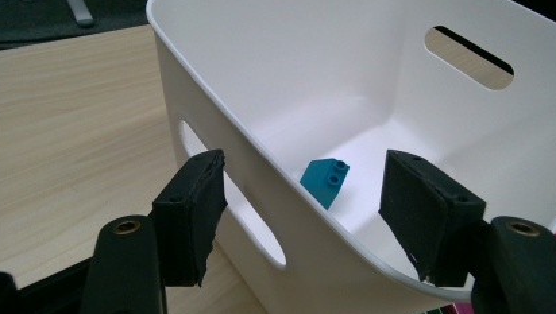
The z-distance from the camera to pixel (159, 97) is 300 mm.
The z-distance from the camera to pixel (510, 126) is 247 mm.
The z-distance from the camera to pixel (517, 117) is 243 mm.
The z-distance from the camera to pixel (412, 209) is 79 mm.
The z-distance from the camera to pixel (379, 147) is 307 mm.
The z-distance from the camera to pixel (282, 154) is 275 mm.
